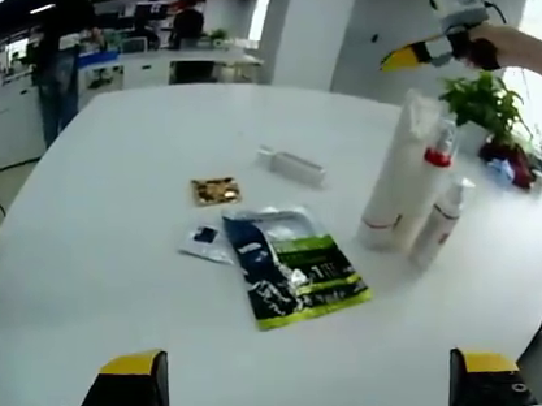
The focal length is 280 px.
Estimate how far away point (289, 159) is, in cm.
41.4
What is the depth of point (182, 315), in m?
0.209
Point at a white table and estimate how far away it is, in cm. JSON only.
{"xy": [118, 306], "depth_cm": 19.7}
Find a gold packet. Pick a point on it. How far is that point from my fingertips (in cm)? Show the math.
Where the fingertips would meet: pixel (295, 342), depth ~ 12.4 cm
Gold packet: pixel (215, 190), depth ~ 35.5 cm
Ahead = object depth - fingertip depth = 35.5 - 12.4 = 23.1 cm
Right of the fingertips ~ -11.3 cm
Down from the fingertips ~ -11.2 cm
Distance = sqrt(ahead**2 + right**2 + down**2) = sqrt(23.1**2 + (-11.3)**2 + (-11.2)**2) = 28.0 cm
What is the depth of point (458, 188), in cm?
24.9
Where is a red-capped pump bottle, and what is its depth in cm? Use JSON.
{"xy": [429, 182], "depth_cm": 28.0}
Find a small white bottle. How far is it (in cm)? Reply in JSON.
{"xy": [442, 221], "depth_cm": 26.8}
